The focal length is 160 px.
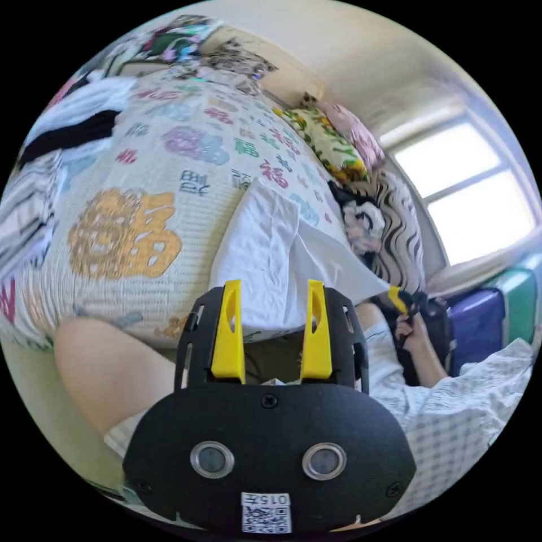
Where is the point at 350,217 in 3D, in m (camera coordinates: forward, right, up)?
(0.846, 0.461, 0.355)

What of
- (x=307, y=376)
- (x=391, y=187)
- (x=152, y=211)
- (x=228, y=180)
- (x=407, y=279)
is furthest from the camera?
(x=391, y=187)

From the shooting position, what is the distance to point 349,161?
1.017 m

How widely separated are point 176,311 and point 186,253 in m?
0.102

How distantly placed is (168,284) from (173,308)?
0.040 meters

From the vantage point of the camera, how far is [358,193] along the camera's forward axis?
1.141 metres

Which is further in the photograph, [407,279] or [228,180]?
[407,279]

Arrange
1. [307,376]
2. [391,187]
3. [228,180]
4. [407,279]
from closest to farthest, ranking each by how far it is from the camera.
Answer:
[307,376] → [228,180] → [407,279] → [391,187]

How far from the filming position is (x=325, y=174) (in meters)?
1.006

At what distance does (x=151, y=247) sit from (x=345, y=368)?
301 millimetres

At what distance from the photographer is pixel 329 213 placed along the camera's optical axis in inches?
28.86

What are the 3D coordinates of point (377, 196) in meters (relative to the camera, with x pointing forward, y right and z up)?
(0.971, 0.795, 0.616)

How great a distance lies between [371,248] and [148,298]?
0.989 meters

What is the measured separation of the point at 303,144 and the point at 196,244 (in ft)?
4.268

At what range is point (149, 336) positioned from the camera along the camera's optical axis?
0.196m

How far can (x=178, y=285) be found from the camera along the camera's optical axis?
23.4 centimetres

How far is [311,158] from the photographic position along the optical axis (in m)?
0.944

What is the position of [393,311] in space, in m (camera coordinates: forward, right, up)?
(0.717, 0.663, -0.193)

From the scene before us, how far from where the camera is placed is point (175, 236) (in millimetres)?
249

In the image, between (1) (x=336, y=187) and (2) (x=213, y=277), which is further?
(1) (x=336, y=187)

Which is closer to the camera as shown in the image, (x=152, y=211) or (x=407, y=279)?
(x=152, y=211)

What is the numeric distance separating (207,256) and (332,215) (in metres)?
0.696

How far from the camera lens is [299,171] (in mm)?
681
